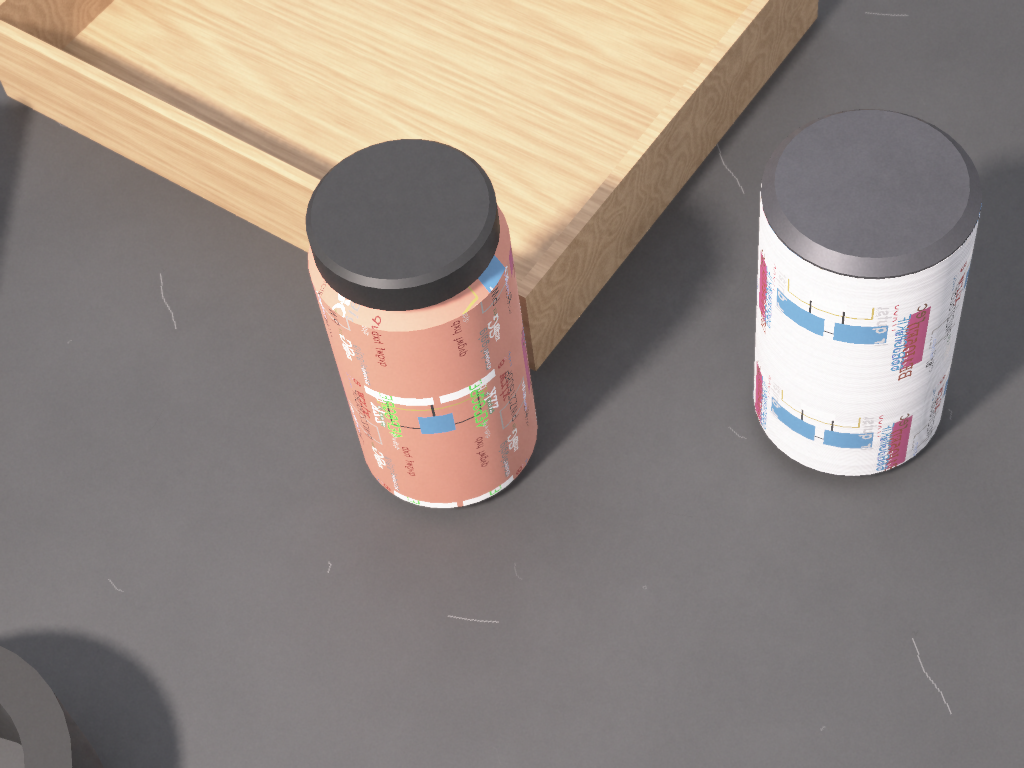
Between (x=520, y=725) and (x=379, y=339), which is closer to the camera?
(x=379, y=339)

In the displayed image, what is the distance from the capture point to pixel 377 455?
62.5 centimetres

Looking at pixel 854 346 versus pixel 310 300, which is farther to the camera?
pixel 310 300

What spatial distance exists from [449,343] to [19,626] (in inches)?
7.63

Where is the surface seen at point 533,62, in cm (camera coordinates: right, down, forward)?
(0.9, -13.2, 75.6)

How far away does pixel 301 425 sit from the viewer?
67.0 cm

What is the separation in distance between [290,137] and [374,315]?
215 mm

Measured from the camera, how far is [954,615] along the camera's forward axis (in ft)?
1.983

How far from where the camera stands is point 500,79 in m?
0.752

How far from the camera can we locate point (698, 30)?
75.7 cm

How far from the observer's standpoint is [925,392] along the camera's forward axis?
1.971ft

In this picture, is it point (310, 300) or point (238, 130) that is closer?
point (310, 300)

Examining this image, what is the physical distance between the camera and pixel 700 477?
642mm

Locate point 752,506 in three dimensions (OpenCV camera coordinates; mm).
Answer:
(83, 42, 634)

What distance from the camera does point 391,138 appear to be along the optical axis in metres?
0.740

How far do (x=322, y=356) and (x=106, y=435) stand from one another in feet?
0.277

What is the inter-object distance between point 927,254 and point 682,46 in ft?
0.798

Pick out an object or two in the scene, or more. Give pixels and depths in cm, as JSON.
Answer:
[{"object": "jar", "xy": [424, 320], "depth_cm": 55.0}]
